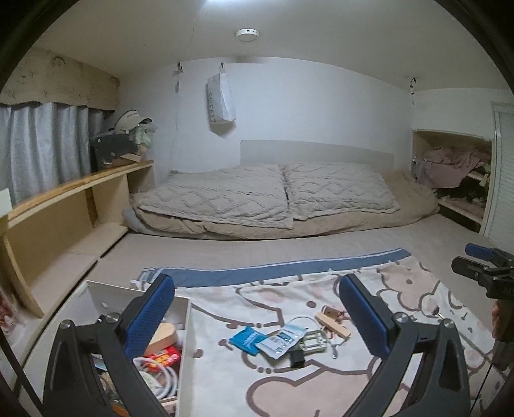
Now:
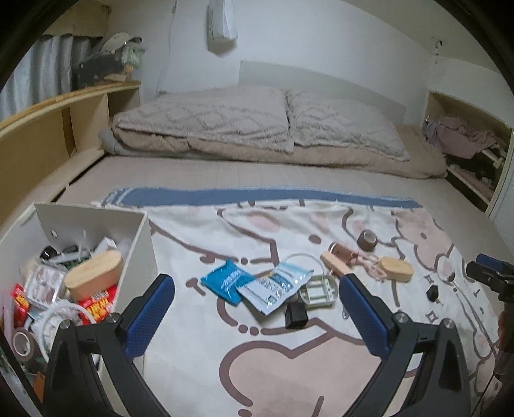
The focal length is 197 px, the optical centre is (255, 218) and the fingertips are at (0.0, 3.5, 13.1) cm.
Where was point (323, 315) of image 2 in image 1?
[317, 357]
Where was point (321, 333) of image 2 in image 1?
[316, 369]
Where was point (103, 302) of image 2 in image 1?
[164, 356]
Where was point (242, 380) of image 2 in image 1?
[262, 401]
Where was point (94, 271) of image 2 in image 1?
[156, 337]
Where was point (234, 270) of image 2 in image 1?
[252, 332]
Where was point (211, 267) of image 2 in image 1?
[235, 331]
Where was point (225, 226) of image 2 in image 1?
[243, 301]
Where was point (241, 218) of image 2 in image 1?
[254, 294]
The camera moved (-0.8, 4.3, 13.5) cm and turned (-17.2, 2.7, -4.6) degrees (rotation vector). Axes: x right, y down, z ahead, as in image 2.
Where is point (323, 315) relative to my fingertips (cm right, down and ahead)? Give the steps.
Same point in image 1: (317, 357)
Lens distortion: too large to triangulate
Depth ≈ 24.6 cm
Right of the camera ≈ 9.8 cm
Down from the camera ≈ 13.8 cm
Offset = (right, down, depth) − fingertips = (9.8, 13.8, 24.6) − (0.0, 3.5, 13.1) = (9.8, 10.3, 11.5) cm
Between the fingers? no
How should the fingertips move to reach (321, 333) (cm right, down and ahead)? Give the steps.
Same point in image 1: (316, 369)
Lens distortion: too large to triangulate
Depth ≈ 22.2 cm
Right of the camera ≈ 9.0 cm
Down from the camera ≈ 15.5 cm
Offset = (right, down, depth) − fingertips = (9.0, 15.5, 22.2) − (0.0, 3.5, 13.1) = (9.0, 12.0, 9.1) cm
Between the fingers? no
